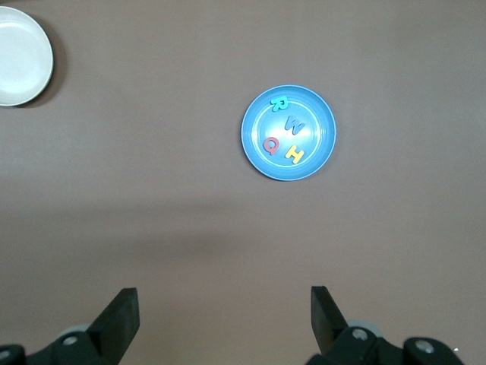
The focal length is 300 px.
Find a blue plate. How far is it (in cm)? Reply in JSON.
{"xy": [317, 148], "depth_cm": 62.6}
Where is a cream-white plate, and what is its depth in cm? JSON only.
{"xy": [15, 56], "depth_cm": 62.0}
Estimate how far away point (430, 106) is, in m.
0.627
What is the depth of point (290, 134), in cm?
62.9
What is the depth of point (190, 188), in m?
0.645
